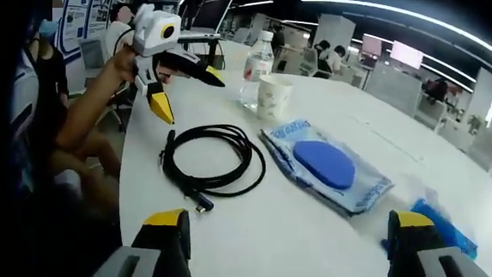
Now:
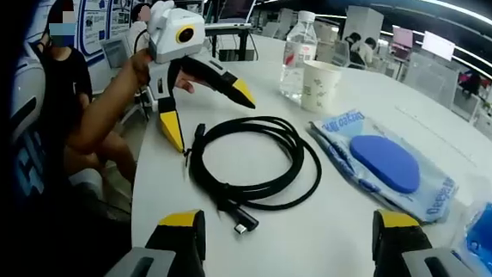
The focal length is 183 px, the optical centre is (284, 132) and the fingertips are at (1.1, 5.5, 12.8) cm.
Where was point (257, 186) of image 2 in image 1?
[214, 177]
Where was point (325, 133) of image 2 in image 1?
[272, 139]
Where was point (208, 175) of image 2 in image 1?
[177, 171]
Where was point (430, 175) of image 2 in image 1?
[366, 174]
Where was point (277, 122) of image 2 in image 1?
[232, 129]
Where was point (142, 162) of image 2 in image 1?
[126, 160]
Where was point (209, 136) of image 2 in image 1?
[178, 141]
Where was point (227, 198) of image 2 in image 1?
[191, 187]
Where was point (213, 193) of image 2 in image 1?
[181, 185]
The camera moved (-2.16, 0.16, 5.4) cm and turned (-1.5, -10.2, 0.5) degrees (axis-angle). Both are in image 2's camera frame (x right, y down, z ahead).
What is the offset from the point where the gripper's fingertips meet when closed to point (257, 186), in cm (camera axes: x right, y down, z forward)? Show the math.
Match in image 1: (214, 177)
Lens distortion: too large to triangulate
Depth ≈ 14.5 cm
Right of the camera = (x - centre x) * depth / focal length = (257 - 284) * 14.5 / 183 = -2.1 cm
Down from the camera = (y - centre y) * depth / focal length = (186 - 132) * 14.5 / 183 = 4.3 cm
From the fingertips = (right, down, depth) - fingertips = (-2.1, 4.3, 14.5) - (1.1, 5.5, 12.8) = (-3.2, -1.2, 1.7) cm
Between the fingers? no
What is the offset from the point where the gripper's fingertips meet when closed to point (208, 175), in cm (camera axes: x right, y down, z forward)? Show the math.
Match in image 1: (177, 171)
Lens distortion: too large to triangulate
Depth ≈ 14.9 cm
Right of the camera ≈ -6.8 cm
Down from the camera ≈ 3.8 cm
From the fingertips = (right, down, depth) - fingertips = (-6.8, 3.8, 14.9) - (1.1, 5.5, 12.8) = (-7.9, -1.7, 2.1) cm
Between the fingers? no
